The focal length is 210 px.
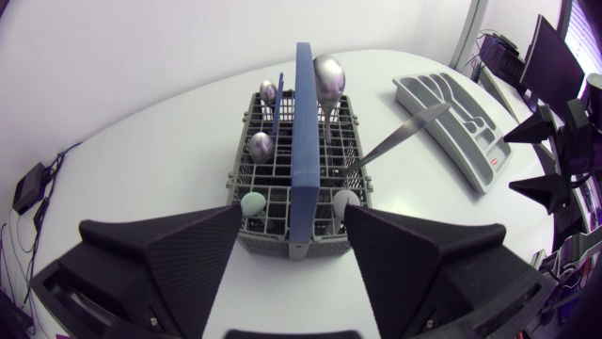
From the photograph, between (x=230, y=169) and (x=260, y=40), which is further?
(x=260, y=40)

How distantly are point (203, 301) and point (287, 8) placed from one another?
2.068 ft

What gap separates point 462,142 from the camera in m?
0.40

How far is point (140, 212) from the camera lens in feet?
1.02

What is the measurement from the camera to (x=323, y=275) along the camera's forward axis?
264mm

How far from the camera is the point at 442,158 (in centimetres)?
39.0

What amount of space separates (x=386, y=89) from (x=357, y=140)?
36.7 cm

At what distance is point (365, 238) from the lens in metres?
0.08

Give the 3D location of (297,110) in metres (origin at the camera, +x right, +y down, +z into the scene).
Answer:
(0.004, -0.031, 0.151)

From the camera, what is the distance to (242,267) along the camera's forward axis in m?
0.27

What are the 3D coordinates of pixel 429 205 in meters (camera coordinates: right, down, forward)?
(0.251, 0.095, 0.323)

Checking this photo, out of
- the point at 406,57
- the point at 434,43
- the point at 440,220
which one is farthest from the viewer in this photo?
the point at 434,43

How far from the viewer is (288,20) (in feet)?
1.72

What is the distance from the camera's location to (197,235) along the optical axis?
6.3 centimetres

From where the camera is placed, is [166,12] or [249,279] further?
[166,12]

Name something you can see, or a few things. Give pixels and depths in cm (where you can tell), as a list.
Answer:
- knife (400,132)
- grey drawer organizer (451,112)
- grey cutlery basket (268,174): 24.2 cm

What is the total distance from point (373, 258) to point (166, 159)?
429 mm

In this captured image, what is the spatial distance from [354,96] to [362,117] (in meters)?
0.08
